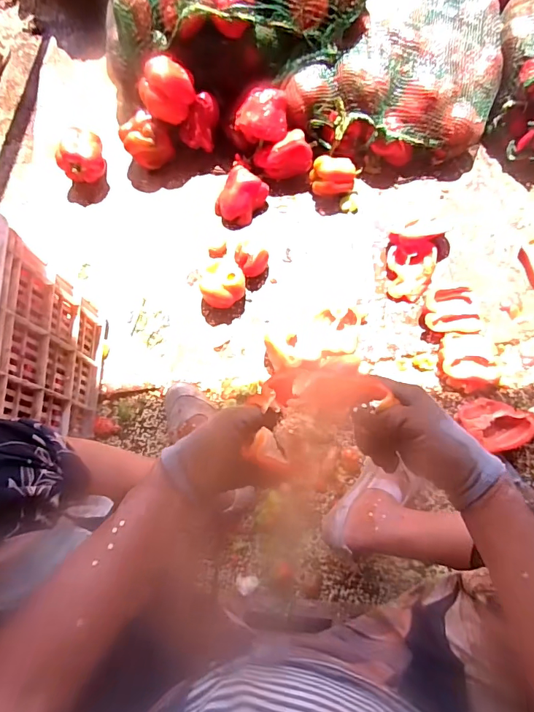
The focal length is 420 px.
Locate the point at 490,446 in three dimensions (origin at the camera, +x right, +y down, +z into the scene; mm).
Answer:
(379, 154, 717)

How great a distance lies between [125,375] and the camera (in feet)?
2.642

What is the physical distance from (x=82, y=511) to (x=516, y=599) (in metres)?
0.397

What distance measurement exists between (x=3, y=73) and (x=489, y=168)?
1262mm

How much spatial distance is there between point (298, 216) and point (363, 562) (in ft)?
2.251

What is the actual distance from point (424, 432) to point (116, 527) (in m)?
0.276

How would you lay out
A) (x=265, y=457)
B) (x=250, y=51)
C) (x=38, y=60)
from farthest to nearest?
(x=38, y=60), (x=250, y=51), (x=265, y=457)

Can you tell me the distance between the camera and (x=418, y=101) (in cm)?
85.1

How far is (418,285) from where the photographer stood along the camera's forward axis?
0.834 meters

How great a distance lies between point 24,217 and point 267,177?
54.5 centimetres

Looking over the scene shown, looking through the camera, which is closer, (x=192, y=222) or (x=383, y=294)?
(x=383, y=294)

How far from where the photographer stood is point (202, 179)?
0.958 meters

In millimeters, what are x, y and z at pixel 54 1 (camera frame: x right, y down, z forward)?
(-613, -1020, 1217)

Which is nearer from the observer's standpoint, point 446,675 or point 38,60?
point 446,675

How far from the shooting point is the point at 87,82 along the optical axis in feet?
3.578

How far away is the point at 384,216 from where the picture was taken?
90.2 centimetres

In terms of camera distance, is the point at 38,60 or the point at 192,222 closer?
the point at 192,222

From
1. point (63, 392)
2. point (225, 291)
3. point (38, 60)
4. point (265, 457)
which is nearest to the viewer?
point (265, 457)

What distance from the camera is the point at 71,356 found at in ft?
2.296

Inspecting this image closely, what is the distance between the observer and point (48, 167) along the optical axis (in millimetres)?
1002

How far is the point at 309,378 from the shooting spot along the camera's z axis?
394 mm

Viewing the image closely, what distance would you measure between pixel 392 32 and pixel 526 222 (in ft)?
1.567

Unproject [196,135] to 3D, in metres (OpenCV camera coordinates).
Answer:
(-0.153, -0.479, 0.918)
